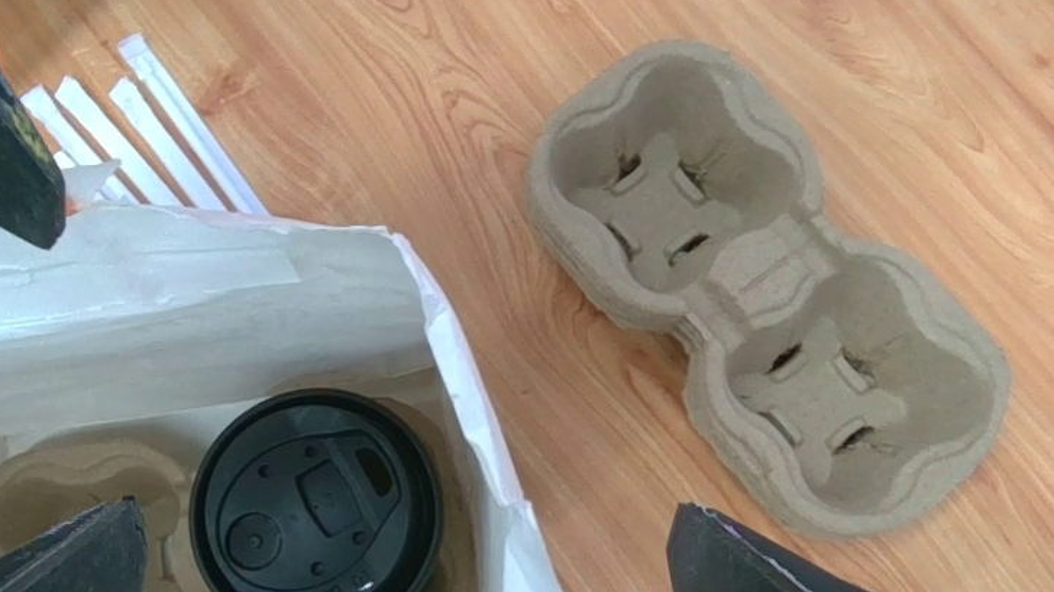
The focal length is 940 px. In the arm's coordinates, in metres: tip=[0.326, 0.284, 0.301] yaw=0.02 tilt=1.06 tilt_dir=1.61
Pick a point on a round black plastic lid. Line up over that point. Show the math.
Round black plastic lid: pixel (313, 530)
Where the gripper would land: (424, 556)
Offset right in the image ≈ -0.037 m
Offset up in the image ≈ 0.009 m
Image right, in the arm's axes = (cos(yaw), sin(yaw)) = (cos(0.02), sin(0.02)) = (1.000, 0.020)
Image up, in the arm's axes = (-sin(yaw), cos(yaw)) = (-0.020, 1.000)
Move = offset right × image right + offset up × image up = -0.037 × (1.000, 0.020) + 0.009 × (-0.020, 1.000) = (-0.037, 0.008) m
Target = tip + move = (0.326, 0.284) + (-0.037, 0.008) = (0.289, 0.292) m
Length of the move = √((-0.037)² + 0.008²) = 0.038 m
Lined up already (within 0.02 m)? 0.038 ≥ 0.02, so no
